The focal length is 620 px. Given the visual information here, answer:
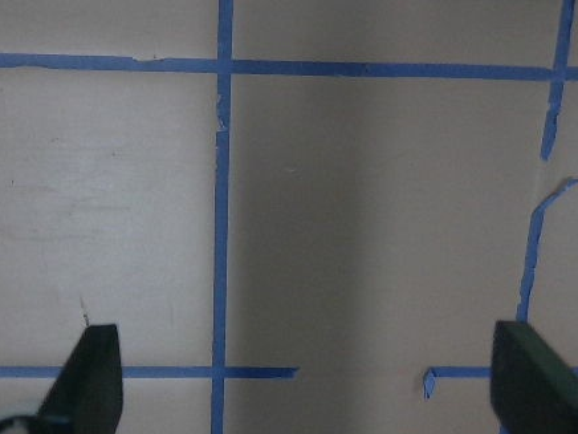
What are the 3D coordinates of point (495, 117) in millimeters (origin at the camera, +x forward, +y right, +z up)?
(455, 149, 72)

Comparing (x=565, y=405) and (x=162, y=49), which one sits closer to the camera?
(x=565, y=405)

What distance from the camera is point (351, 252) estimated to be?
476mm

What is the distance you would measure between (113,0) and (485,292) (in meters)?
0.351

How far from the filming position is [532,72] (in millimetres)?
447

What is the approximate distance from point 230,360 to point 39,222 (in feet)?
0.591

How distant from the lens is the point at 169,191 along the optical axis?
17.68 inches

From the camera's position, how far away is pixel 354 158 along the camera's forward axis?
17.90 inches

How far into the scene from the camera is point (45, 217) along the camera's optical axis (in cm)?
44.6

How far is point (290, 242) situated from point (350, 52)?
0.145m

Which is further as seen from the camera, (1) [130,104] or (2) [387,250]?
(2) [387,250]

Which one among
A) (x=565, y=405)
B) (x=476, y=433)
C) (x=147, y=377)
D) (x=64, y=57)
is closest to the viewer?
(x=565, y=405)

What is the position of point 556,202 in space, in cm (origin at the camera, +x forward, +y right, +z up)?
(47.8, 20.1, 1.1)

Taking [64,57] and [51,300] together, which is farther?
[51,300]

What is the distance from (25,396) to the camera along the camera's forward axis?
48.8 cm

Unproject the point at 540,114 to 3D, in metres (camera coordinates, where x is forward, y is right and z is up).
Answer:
(0.457, 0.182, 0.075)

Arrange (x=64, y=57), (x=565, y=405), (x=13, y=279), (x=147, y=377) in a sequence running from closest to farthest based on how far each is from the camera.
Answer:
(x=565, y=405)
(x=64, y=57)
(x=13, y=279)
(x=147, y=377)

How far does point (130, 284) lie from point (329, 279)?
0.151 meters

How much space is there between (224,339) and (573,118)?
0.308 metres

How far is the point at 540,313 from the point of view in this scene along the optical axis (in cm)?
50.4

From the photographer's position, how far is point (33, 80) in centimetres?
41.8

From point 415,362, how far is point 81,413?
1.392ft

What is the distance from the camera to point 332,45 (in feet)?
1.412
